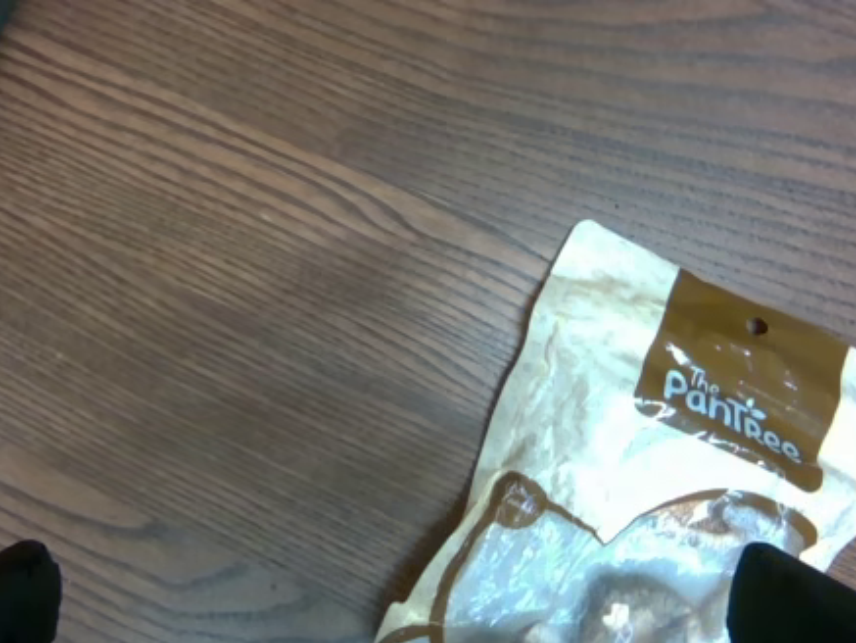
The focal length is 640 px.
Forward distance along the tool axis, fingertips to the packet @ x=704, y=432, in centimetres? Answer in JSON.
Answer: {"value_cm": 11}
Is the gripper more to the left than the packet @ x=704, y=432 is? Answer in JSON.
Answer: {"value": true}
